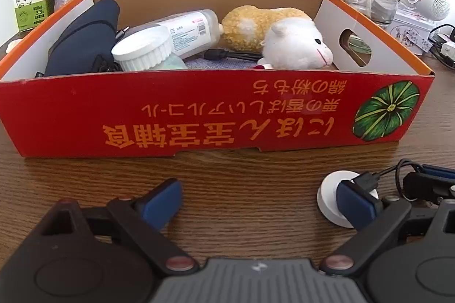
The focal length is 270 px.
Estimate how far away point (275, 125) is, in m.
0.175
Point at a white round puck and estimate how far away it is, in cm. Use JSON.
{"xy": [326, 192], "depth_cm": 16.0}
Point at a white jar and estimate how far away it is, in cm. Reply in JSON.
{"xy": [148, 50], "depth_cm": 15.5}
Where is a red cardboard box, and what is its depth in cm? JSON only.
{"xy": [150, 112], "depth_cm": 14.8}
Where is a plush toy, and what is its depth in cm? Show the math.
Pixel: (294, 43)
Edge pixels: (262, 43), (324, 43)
Span in the image = 324 - 262 = 62 px
Actual span ≈ 5.5 cm
Distance from the camera = focal length · actual span / span in the image = 270 · 5.5 / 62 = 24.0 cm
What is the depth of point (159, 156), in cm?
17.9
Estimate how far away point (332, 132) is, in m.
0.193
